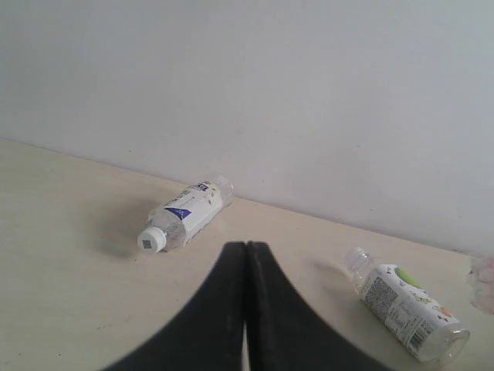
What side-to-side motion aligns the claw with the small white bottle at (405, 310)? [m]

0.201 metres right.

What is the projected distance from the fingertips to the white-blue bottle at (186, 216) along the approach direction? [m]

0.330 metres.

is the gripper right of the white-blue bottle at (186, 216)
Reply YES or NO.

YES.

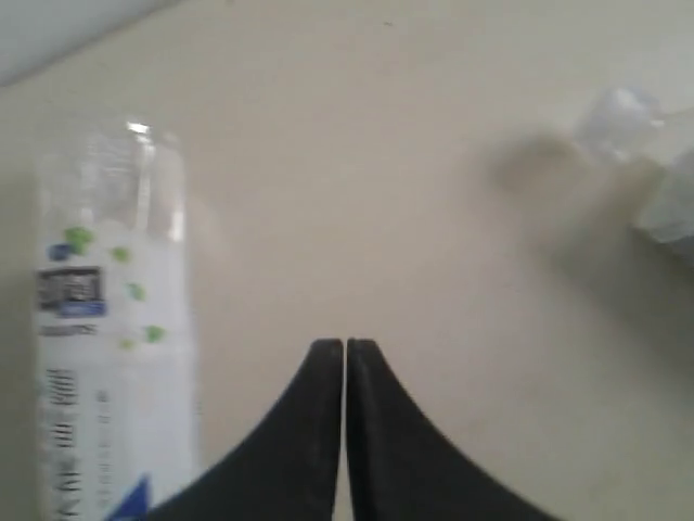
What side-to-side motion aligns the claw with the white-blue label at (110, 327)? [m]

0.091 metres left.

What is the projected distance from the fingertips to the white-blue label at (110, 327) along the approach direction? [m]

0.079 metres.

